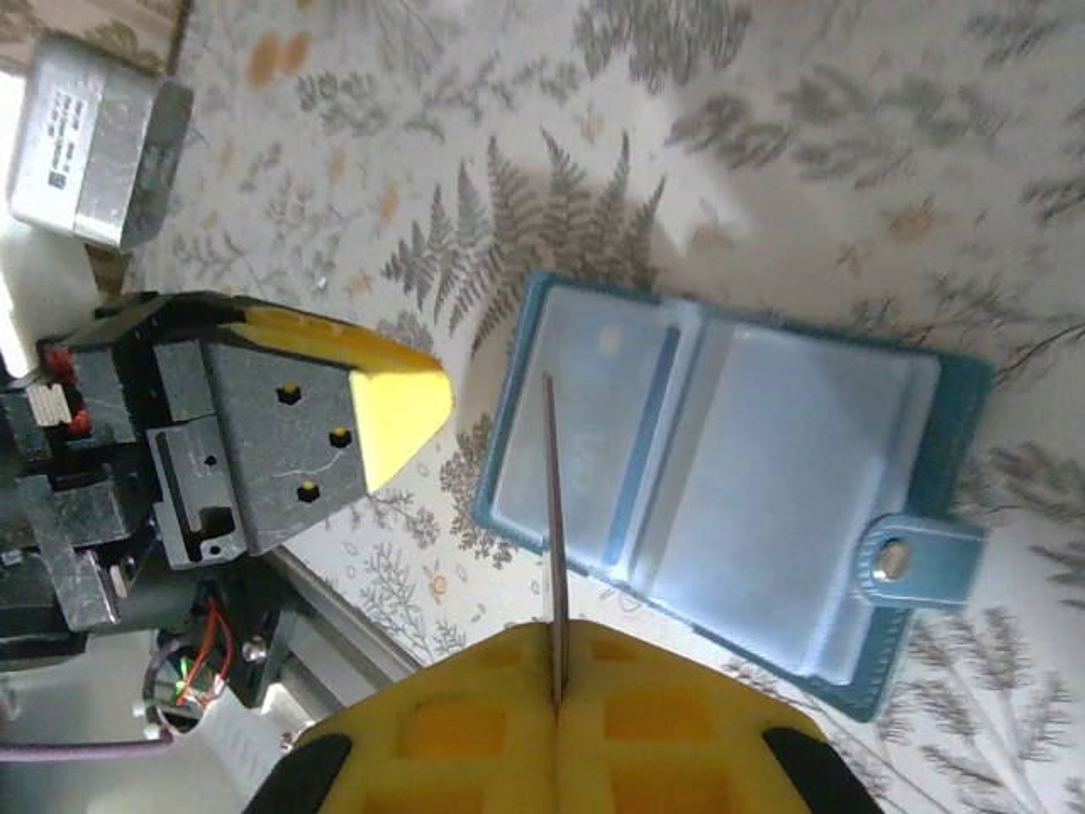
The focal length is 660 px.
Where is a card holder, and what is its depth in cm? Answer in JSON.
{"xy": [748, 458], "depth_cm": 20.3}
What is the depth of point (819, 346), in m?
0.19
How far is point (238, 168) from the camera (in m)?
0.44
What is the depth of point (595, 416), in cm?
23.6
